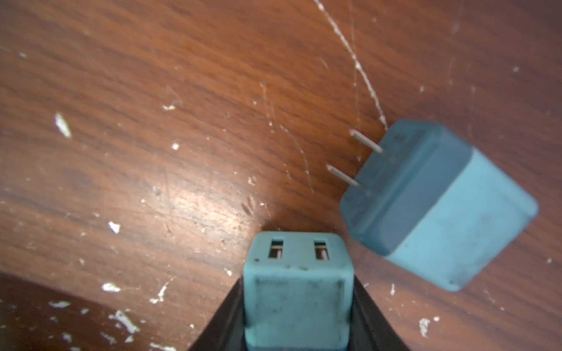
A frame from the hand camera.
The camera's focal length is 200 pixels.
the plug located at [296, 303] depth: 2.6 in.
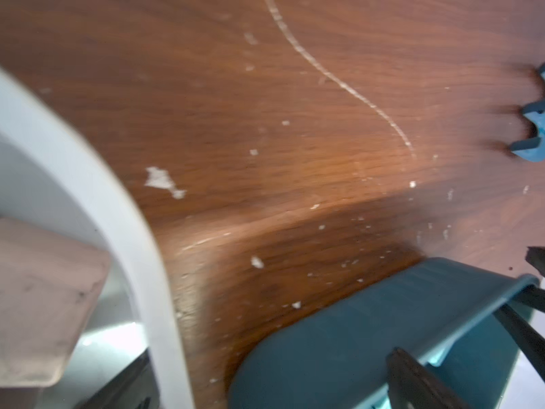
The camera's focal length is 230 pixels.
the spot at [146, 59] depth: 3.4 in.
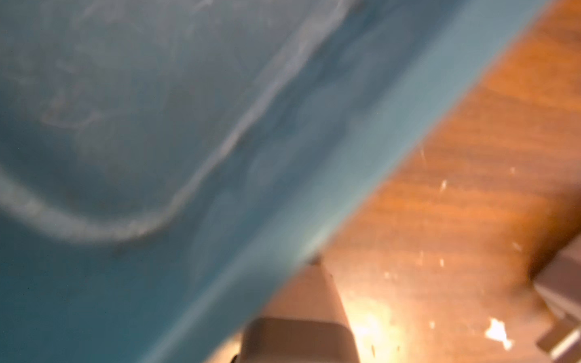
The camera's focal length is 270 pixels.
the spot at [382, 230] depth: 3.8 in.
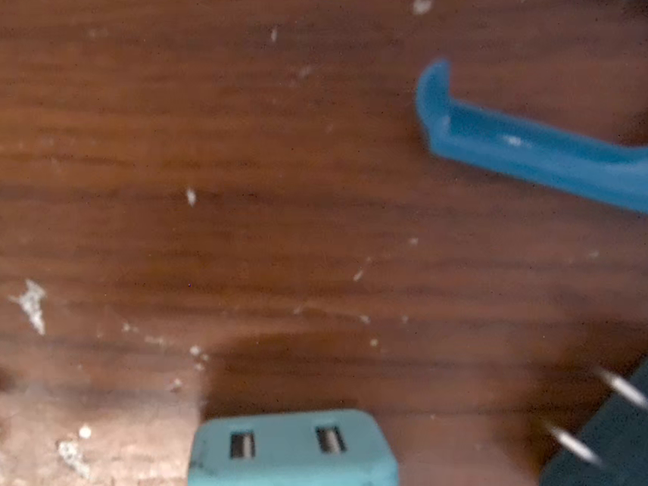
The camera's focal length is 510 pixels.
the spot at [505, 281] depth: 4.8 in.
